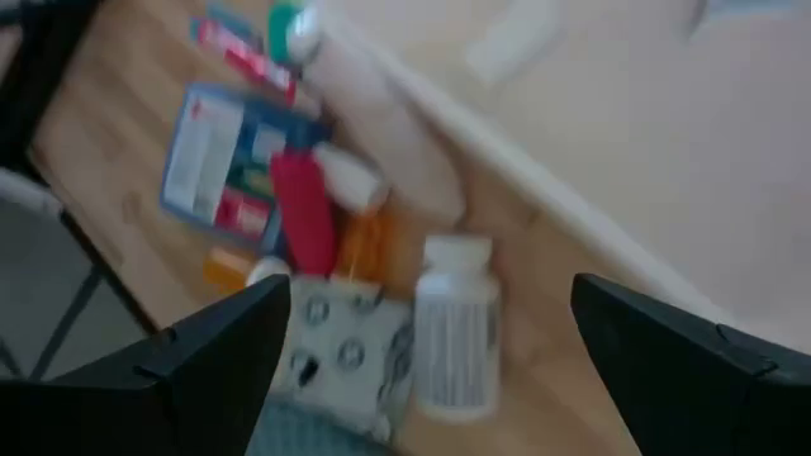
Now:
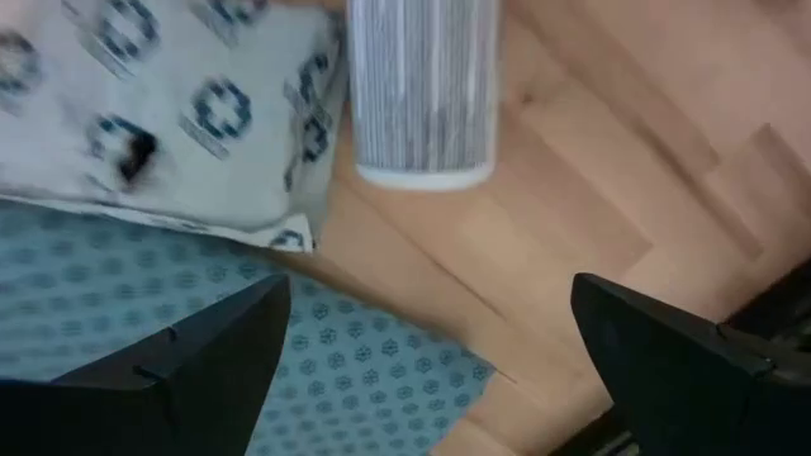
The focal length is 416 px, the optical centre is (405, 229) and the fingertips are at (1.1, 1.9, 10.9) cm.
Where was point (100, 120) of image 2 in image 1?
[297, 351]
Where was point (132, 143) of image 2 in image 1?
[308, 364]
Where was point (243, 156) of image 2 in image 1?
[358, 378]
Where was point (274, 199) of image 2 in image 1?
[372, 403]
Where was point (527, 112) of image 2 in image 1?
[534, 367]
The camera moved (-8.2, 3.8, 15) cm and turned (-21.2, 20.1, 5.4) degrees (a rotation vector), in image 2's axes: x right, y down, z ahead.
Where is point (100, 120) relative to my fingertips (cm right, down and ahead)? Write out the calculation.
Same point in image 1: (297, 351)
Lens distortion: small
Corrected for the turn = (297, 351) rotated by (21.2, -20.1, -5.4) degrees = (133, 217)
Shift in y = 217 - 120 = 97 px
Pixels from centre = 217 - 229 = -12 px
Depth = (focal length * move down - pixels from centre * move ahead) / shift = (416 * 3.8 - (-12) * 15) / 97 = (1580.8 - (-180)) / 97 = 1760.8 / 97 = 18.2 cm
Right of the camera: about -13.6 cm
Down from the camera: about -4.8 cm
From the fingertips = (right, down, depth) - fingertips = (-13.6, -4.8, 18.2) - (1.1, 1.9, 10.9) = (-14.7, -6.7, 7.3) cm
Between the fingers? no
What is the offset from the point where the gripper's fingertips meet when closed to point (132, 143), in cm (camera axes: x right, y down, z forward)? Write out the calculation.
Same point in image 1: (308, 364)
Lens distortion: small
Corrected for the turn = (308, 364) rotated by (21.2, -20.1, -5.4) degrees = (151, 229)
Shift in y = 229 - 143 = 86 px
Pixels from centre = 229 - 229 = 0 px
Depth = (focal length * move down - pixels from centre * move ahead) / shift = (416 * 3.8 - 0 * 15) / 86 = (1580.8 - 0) / 86 = 1580.8 / 86 = 18.4 cm
Right of the camera = (x - centre x) * depth / focal length = (132 - 405) * 18.4 / 416 = -12.1 cm
Down from the camera = (y - centre y) * depth / focal length = (143 - 229) * 18.4 / 416 = -3.8 cm
From the fingertips = (right, down, depth) - fingertips = (-12.1, -3.8, 18.4) - (1.1, 1.9, 10.9) = (-13.2, -5.7, 7.5) cm
Between the fingers? no
